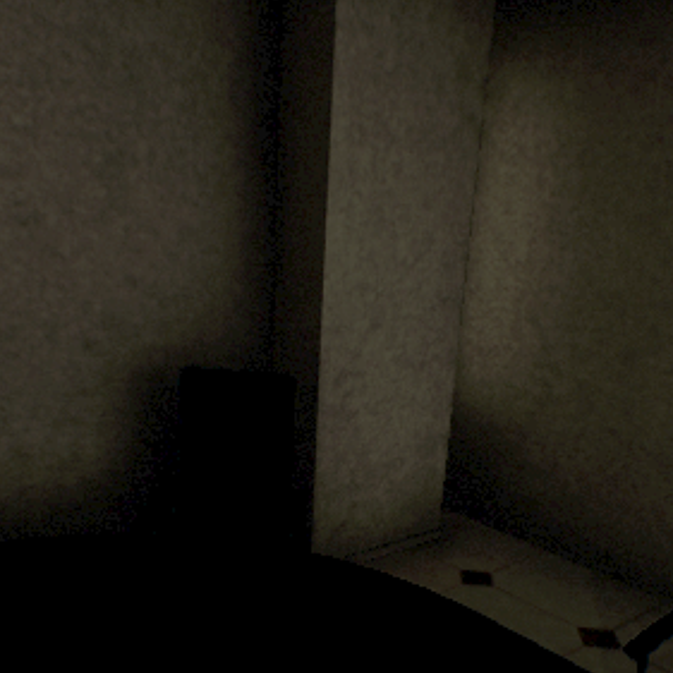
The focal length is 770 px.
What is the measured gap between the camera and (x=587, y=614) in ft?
11.8

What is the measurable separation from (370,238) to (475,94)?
0.93m

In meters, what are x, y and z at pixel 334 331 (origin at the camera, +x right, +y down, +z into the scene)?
(-0.01, 0.01, 3.72)

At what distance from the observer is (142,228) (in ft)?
11.4

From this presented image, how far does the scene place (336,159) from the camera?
11.8 feet

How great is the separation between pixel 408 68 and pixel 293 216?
0.83 m

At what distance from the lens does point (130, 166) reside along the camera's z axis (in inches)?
134

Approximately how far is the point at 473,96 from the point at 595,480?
2066mm

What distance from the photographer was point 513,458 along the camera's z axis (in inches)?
179

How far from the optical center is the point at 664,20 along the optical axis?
12.7ft

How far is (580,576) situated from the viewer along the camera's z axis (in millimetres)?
4038

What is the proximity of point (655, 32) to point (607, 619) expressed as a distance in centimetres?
276

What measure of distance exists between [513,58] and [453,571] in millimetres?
2783

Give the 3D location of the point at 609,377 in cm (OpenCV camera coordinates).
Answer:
(144, 25, 406)

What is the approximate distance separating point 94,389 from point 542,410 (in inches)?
96.8

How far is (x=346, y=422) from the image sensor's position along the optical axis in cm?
385

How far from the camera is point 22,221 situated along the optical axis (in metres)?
3.15

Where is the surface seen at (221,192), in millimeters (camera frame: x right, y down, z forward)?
(-521, -607, 3700)
